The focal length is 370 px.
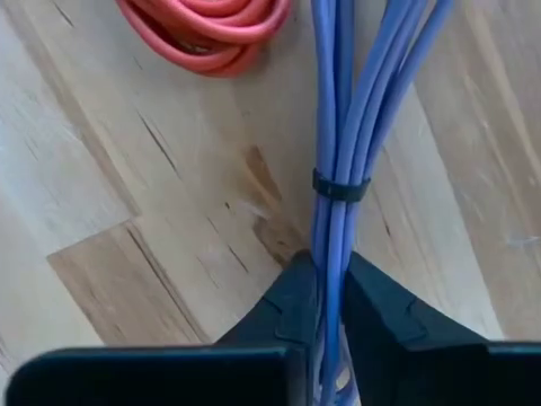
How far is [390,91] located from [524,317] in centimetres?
6.7

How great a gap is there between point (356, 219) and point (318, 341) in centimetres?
3.1

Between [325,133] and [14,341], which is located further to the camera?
[14,341]

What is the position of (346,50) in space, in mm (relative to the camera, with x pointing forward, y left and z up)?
(75, -16, 32)

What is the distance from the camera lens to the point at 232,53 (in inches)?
2.97

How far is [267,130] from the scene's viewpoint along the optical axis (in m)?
0.08

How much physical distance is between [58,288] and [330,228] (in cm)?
7.8

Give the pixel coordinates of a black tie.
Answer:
(338, 185)

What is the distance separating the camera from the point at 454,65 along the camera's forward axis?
0.228 feet

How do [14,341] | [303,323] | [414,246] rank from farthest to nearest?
1. [14,341]
2. [414,246]
3. [303,323]

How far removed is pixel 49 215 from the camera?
0.316 ft

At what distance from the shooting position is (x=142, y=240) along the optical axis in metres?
0.10

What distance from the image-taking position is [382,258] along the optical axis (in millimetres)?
87

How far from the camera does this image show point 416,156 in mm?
77

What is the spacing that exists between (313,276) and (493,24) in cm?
6.4

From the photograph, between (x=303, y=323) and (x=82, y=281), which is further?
(x=82, y=281)

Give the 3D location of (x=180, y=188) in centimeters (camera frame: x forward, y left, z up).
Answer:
(8.8, 2.1, 0.3)

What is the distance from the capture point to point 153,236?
0.308 feet

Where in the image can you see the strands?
(327, 244)
